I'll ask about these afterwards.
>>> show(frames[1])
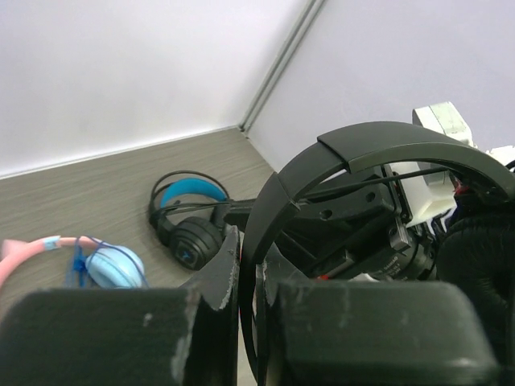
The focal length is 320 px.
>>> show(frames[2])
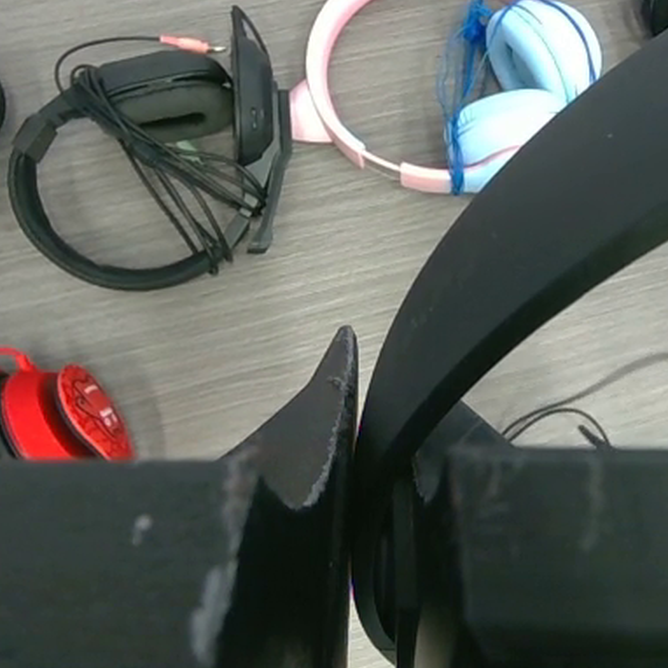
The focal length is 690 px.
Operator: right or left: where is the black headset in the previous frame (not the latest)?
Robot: right
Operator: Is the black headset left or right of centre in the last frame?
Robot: left
